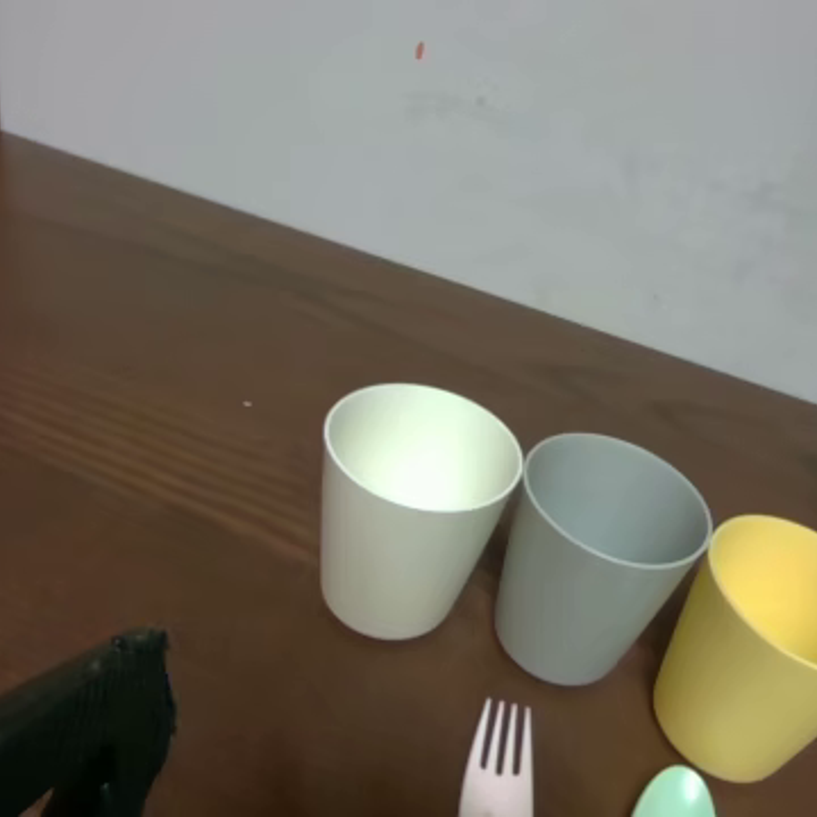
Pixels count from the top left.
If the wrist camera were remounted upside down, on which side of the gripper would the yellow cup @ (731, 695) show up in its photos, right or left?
Left.

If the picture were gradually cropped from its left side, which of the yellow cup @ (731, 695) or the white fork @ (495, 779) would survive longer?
The yellow cup.

